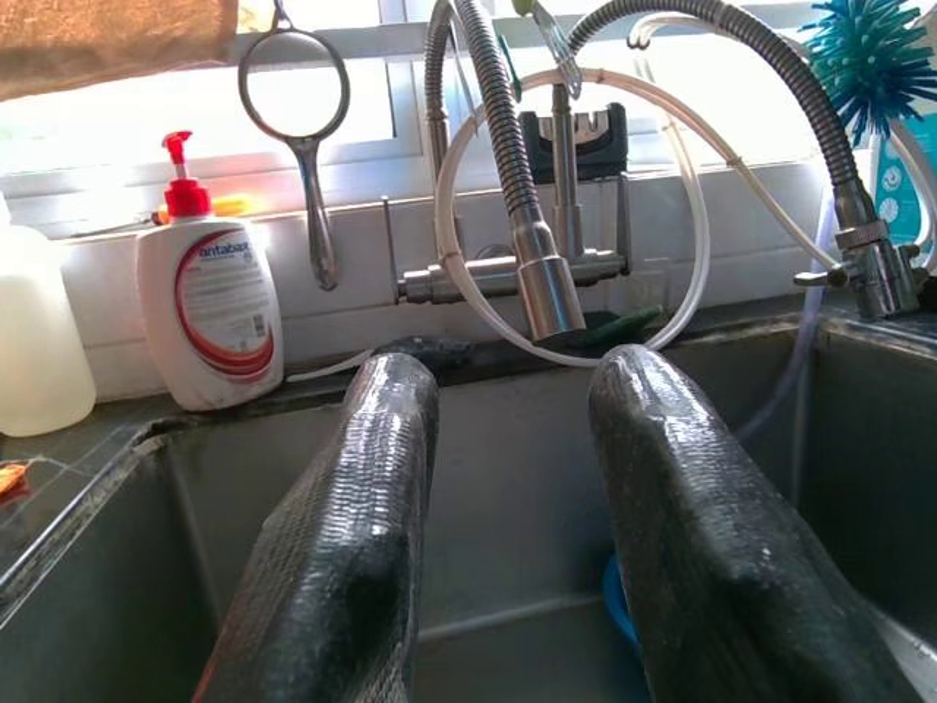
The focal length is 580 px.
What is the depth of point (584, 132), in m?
0.47
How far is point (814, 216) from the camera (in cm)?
51.7
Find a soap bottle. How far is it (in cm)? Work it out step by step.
Location: (210, 303)
Endpoints: (169, 135), (232, 405)
Size in the image = √((232 - 169)² + (405 - 135)²) = 277 px
Real size ≈ 18.3 cm
Distance from the camera = focal length × real size / size in the image = 580 × 18.3 / 277 = 38.3 cm
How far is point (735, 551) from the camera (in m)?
0.06
